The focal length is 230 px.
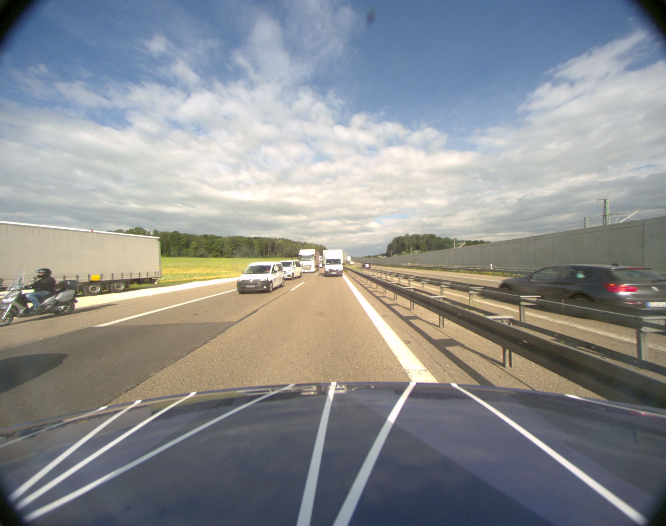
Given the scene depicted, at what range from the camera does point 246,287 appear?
12236 millimetres

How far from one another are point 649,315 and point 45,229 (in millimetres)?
23315

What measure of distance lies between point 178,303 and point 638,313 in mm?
14925

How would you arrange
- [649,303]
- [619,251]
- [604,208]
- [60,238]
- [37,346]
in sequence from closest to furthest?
[649,303] → [37,346] → [60,238] → [619,251] → [604,208]

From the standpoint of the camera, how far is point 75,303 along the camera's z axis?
27.9 feet

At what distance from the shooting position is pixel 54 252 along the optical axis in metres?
12.7

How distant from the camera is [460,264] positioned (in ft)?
148

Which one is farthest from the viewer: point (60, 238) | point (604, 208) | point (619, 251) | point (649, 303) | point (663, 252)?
point (604, 208)

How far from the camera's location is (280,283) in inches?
592

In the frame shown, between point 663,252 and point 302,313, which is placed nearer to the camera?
point 302,313

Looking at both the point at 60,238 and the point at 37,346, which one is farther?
the point at 60,238

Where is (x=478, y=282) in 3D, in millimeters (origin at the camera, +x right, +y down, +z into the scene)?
(11561, 1336, 18726)

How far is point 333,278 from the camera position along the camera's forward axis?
24548mm

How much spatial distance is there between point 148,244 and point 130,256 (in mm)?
1543

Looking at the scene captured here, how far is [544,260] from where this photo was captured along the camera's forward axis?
91.2ft

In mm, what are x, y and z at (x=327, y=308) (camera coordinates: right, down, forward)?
(-235, 1570, 8639)

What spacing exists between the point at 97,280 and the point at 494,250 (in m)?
45.0

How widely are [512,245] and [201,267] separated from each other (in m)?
82.6

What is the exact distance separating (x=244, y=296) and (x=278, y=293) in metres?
1.84

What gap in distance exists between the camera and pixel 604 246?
70.8 ft

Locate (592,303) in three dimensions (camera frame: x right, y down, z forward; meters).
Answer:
(6.46, 0.96, 5.85)

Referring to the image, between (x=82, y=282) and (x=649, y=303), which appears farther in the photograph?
(x=82, y=282)

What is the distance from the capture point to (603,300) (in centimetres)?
552
